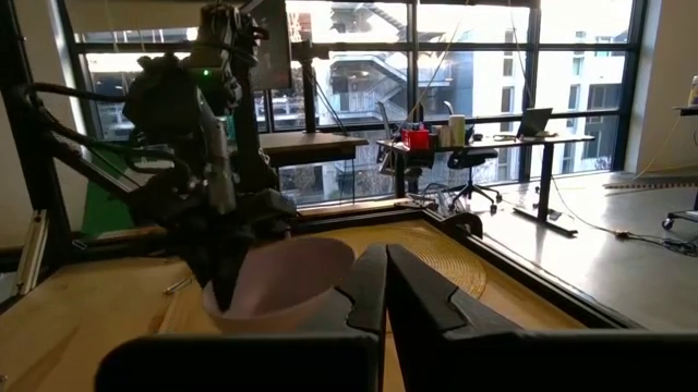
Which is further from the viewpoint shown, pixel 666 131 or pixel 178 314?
pixel 666 131

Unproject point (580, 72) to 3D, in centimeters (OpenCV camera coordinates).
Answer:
(259.6, -144.6, 406.0)

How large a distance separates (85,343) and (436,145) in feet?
7.529

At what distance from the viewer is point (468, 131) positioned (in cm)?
257.5

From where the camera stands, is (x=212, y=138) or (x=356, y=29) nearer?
(x=212, y=138)

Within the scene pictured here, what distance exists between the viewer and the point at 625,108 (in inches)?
170.13

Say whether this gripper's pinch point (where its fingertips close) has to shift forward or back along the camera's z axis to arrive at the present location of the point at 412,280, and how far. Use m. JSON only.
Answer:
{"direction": "back", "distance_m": 0.030}

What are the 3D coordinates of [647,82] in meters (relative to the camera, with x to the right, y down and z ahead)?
(3.424, -1.357, 4.129)

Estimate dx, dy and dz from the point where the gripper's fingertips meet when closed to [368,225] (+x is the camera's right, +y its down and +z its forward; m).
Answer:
(0.017, 0.044, 0.677)

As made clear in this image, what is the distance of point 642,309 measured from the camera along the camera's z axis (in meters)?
1.804

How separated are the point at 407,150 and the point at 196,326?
2134mm

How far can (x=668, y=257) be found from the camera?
2.332m

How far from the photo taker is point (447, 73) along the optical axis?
11.868 ft

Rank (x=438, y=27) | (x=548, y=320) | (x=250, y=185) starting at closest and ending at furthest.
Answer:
1. (x=548, y=320)
2. (x=250, y=185)
3. (x=438, y=27)

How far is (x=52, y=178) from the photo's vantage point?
0.606 m

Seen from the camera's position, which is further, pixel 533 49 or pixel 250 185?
pixel 533 49

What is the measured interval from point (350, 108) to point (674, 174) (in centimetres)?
403.4

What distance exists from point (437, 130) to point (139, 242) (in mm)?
2104

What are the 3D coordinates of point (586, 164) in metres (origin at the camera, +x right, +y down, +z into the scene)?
(2.857, -0.404, 4.369)

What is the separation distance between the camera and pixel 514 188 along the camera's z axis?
373.6cm

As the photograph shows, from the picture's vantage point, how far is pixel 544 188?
3.054 metres

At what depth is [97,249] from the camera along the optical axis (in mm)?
667

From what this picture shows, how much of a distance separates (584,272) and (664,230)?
3.900 ft

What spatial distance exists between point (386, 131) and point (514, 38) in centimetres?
171.2

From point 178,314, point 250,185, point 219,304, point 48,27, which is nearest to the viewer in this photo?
point 219,304

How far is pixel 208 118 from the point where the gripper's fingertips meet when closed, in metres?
0.299

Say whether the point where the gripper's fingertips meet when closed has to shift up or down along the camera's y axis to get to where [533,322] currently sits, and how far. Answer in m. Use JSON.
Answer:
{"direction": "down", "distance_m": 0.130}
